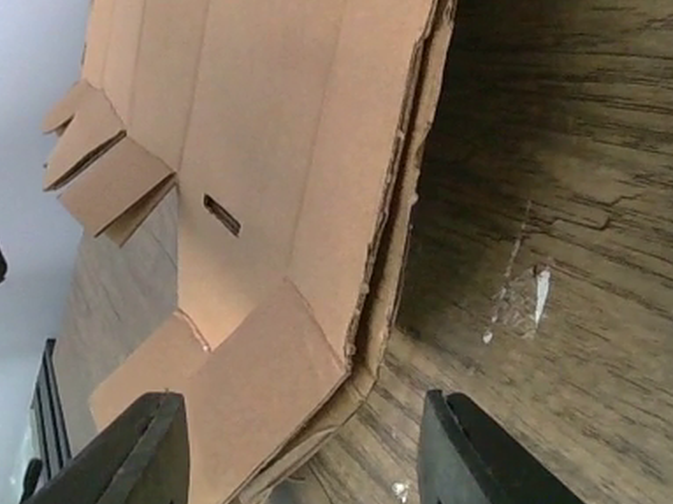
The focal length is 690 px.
* **closer to camera (point (x=148, y=9) vs point (x=222, y=267)):** Point (x=222, y=267).
* **point (x=16, y=222) range from camera:** 621mm.
* **distant one of point (x=651, y=480), point (x=524, y=338):** Point (x=524, y=338).
* **point (x=617, y=57) z distance from camera:** 138mm.
